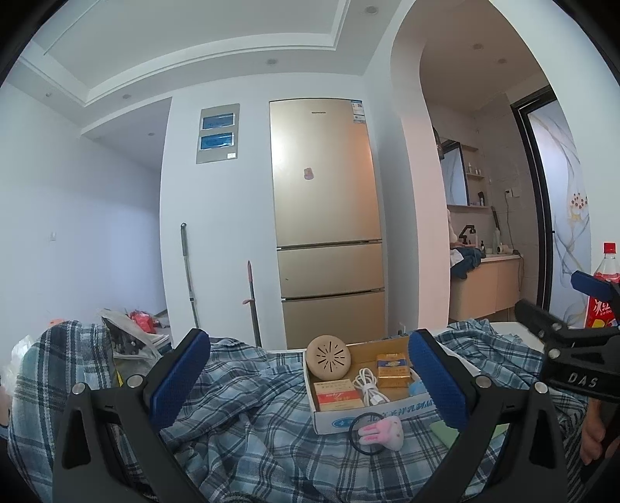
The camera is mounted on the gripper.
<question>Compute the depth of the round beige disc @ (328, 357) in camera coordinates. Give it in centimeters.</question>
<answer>37</answer>
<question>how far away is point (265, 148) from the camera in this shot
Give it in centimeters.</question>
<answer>157</answer>
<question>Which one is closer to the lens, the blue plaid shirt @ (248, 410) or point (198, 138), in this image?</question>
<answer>blue plaid shirt @ (248, 410)</answer>
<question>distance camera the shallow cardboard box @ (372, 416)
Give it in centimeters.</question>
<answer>23</answer>
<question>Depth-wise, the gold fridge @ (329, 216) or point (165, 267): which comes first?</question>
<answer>gold fridge @ (329, 216)</answer>
